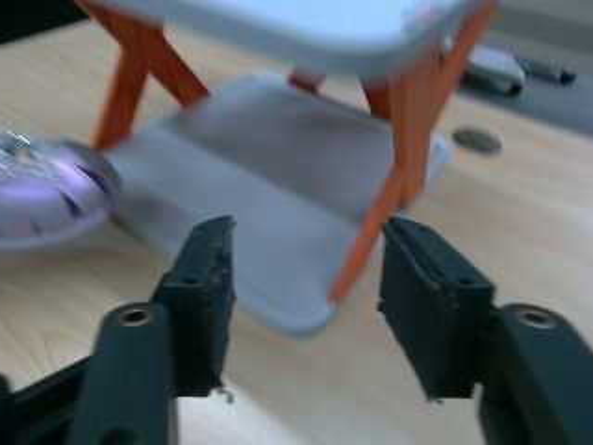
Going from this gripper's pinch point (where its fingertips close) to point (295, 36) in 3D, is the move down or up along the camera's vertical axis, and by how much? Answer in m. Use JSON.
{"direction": "up", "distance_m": 0.063}

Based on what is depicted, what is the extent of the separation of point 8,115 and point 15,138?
211 mm

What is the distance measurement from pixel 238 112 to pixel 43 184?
0.726 feet

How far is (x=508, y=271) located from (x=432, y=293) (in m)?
0.250

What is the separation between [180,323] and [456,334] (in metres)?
0.049

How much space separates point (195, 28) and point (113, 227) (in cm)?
19.0

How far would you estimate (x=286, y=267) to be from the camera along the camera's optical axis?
26.5 centimetres

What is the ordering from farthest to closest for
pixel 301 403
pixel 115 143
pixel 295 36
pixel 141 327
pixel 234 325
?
pixel 115 143, pixel 234 325, pixel 301 403, pixel 295 36, pixel 141 327

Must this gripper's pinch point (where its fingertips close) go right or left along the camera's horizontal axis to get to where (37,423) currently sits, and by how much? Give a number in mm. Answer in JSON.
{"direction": "left", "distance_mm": 40}

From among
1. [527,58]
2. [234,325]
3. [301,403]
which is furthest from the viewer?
[527,58]

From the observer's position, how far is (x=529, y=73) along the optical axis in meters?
1.958

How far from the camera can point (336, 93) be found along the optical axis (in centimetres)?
47.1

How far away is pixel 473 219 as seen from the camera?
0.328 meters

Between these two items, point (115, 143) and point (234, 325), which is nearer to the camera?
point (234, 325)

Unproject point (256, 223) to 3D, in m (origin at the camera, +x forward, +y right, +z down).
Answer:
(0.292, -0.029, 0.001)

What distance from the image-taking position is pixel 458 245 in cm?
30.6

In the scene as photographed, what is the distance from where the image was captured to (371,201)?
0.320 m

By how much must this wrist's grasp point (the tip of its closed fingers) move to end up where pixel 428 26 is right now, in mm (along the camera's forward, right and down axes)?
(28, 43, -74)

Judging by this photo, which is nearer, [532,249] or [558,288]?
[558,288]

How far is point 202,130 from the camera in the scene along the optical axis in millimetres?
371

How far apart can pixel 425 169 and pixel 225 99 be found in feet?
0.753

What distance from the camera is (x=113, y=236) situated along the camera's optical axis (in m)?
0.282

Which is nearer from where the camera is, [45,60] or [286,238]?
[286,238]

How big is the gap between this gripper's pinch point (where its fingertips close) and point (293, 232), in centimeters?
17.6

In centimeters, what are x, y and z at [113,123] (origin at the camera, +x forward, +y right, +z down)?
(32.8, -15.3, -8.3)

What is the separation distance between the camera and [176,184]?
314 mm

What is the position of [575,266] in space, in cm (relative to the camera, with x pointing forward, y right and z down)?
(30.1, 20.1, 3.2)
